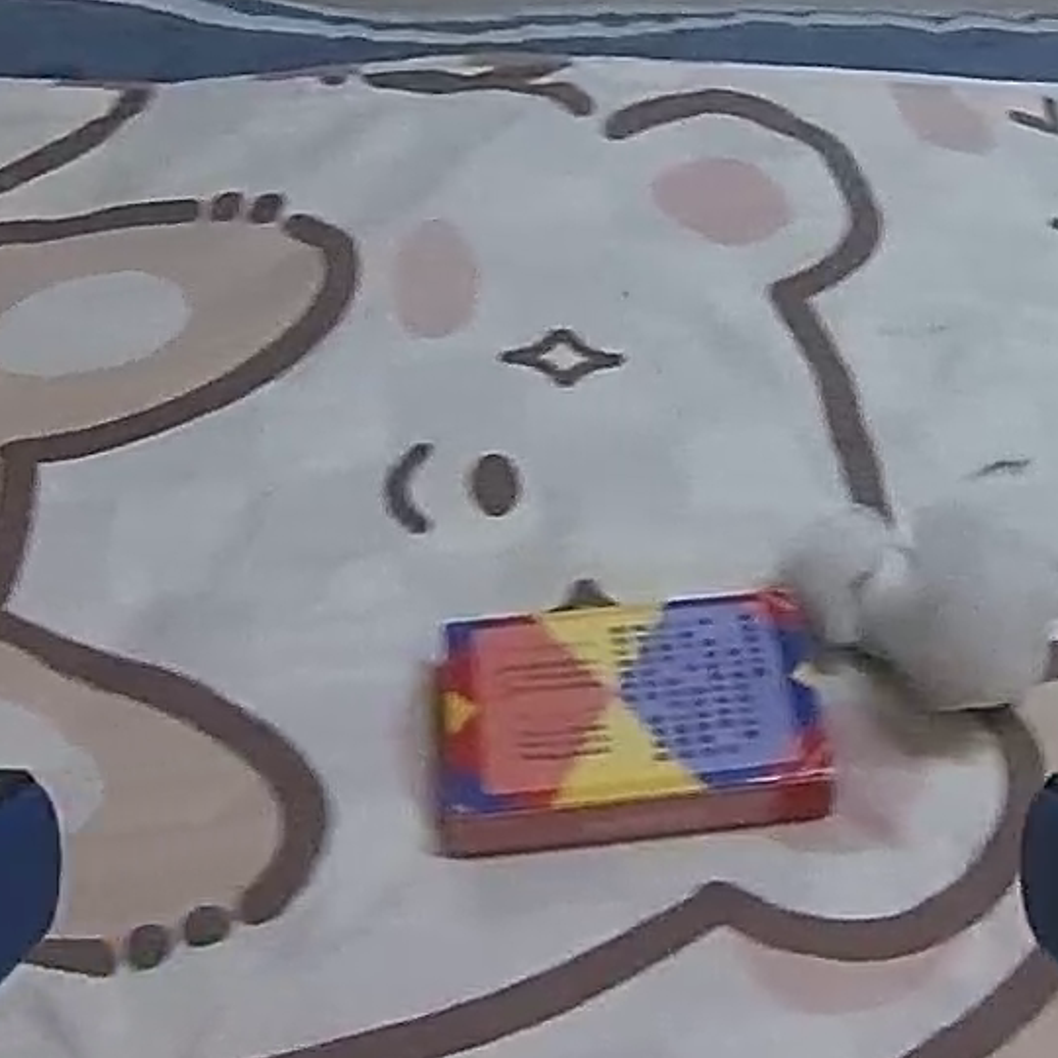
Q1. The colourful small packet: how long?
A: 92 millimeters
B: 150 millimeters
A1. A

